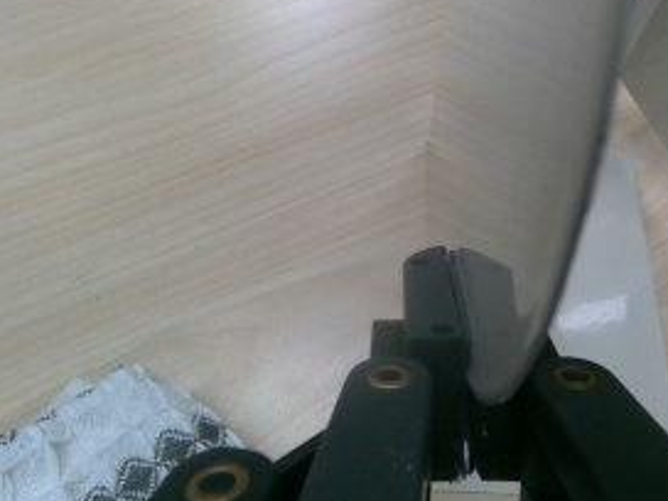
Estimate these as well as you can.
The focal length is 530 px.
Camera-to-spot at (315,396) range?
17.7 centimeters
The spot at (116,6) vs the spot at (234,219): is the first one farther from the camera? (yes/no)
yes
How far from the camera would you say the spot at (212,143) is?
22.6 centimeters
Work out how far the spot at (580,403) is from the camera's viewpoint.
6.4 centimeters
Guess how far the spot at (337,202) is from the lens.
21.1 centimeters
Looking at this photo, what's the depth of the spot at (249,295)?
19.5 centimeters
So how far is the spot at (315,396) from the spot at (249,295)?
4.4 centimeters
